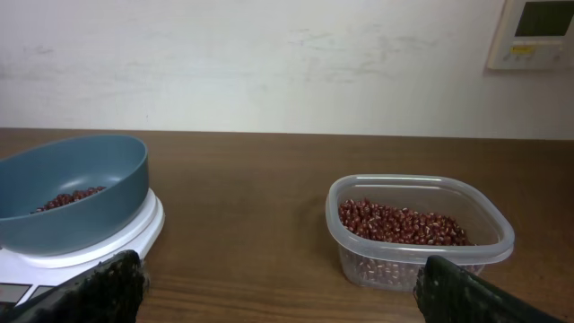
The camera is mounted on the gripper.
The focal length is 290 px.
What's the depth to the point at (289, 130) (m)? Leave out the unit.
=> 0.628
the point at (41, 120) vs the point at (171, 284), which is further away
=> point at (41, 120)
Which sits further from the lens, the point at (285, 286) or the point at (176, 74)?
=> point at (176, 74)
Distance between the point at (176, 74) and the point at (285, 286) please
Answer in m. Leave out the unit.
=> 0.481
